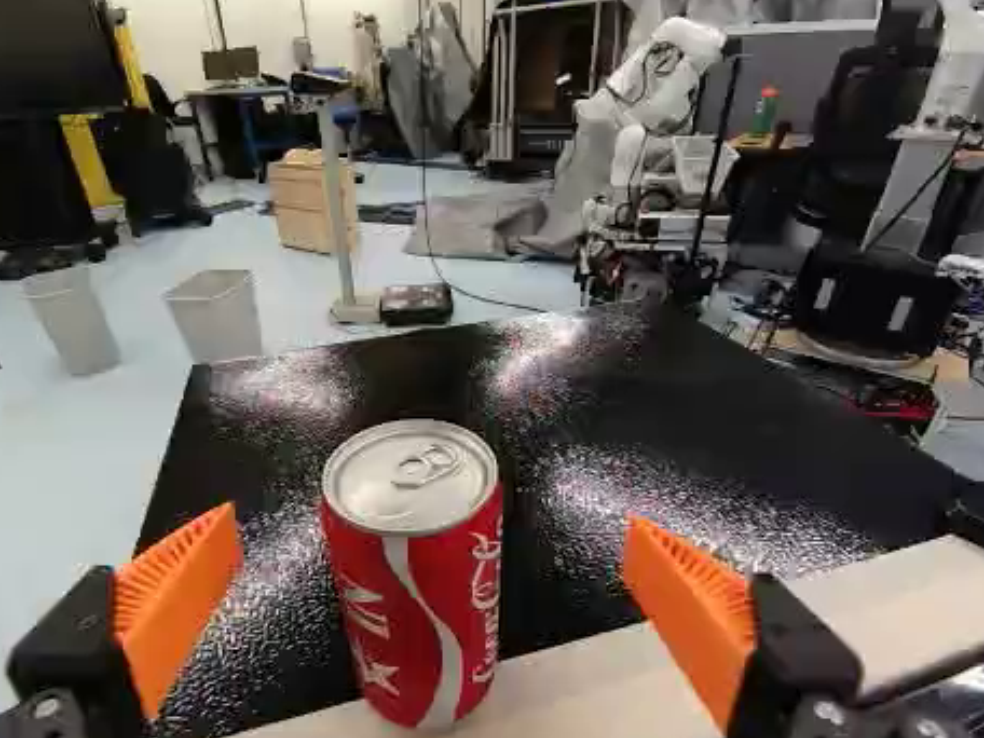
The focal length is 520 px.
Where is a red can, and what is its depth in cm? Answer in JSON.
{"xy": [413, 493], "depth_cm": 15.2}
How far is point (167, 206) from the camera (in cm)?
434.4
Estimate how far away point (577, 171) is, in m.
2.834
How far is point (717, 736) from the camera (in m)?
0.189
